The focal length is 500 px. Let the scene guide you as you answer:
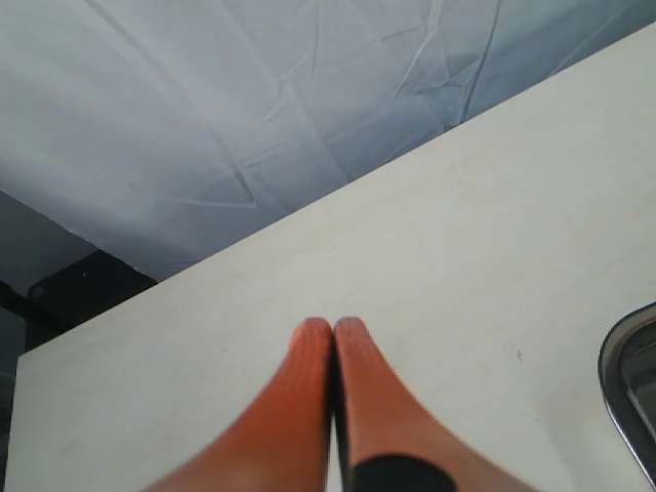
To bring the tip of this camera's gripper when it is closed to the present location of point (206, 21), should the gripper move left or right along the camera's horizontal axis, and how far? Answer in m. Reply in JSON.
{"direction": "left", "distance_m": 0.107}

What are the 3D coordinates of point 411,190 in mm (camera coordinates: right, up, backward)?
(87, 34, -516)

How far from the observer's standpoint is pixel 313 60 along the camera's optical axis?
0.51 m

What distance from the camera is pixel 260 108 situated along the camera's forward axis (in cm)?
53.8

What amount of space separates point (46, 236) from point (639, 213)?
85.0cm

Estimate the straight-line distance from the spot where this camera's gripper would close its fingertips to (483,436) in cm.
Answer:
29.7

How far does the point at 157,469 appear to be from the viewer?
0.45m

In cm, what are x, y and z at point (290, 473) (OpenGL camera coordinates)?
(-0.4, -3.0, -6.1)

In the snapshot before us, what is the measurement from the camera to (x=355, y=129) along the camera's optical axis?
23.54 inches

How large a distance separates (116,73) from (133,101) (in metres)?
0.03

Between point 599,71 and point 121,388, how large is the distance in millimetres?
576

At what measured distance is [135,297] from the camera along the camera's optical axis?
581mm

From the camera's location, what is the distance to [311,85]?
53.4 cm

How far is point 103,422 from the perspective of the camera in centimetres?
50.0

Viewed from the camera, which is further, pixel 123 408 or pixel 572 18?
pixel 572 18

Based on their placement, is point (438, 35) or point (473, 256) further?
point (438, 35)

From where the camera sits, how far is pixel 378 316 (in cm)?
45.1

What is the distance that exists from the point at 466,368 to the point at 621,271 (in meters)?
0.14

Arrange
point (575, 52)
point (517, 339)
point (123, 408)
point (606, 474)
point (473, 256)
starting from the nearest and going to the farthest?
point (606, 474), point (517, 339), point (473, 256), point (123, 408), point (575, 52)

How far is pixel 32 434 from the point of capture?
0.53 m

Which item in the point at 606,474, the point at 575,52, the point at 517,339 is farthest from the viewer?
the point at 575,52

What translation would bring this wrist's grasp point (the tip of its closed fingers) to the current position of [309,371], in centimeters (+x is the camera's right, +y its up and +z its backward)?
(-0.5, 0.5, 2.9)

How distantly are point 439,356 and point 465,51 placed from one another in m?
0.34

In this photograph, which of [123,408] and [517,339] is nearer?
[517,339]

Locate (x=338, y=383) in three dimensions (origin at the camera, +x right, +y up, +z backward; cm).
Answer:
(0.2, -3.0, -9.5)

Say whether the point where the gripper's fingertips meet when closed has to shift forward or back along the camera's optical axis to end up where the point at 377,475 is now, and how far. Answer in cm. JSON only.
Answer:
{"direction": "back", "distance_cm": 5.9}

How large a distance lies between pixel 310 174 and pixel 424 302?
10.15 inches
